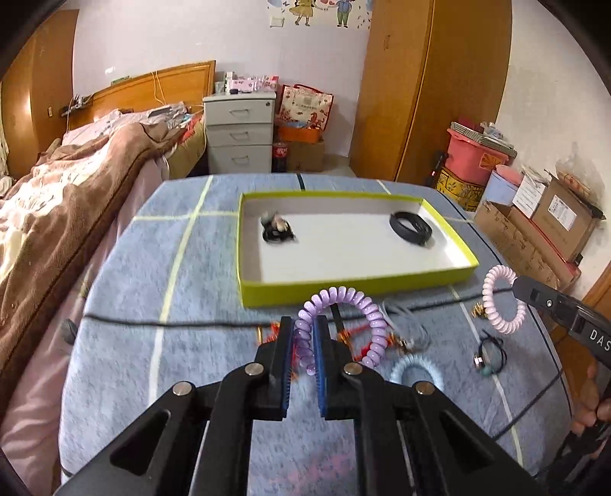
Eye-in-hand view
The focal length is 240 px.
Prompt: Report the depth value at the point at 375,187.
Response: 15.4 inches.

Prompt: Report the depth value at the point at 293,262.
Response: 9.5 inches.

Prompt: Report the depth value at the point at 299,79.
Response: 50.0 inches.

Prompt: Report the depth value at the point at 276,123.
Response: 52.0 inches.

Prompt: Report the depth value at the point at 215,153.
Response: 46.4 inches.

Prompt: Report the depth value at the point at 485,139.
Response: 26.1 inches.

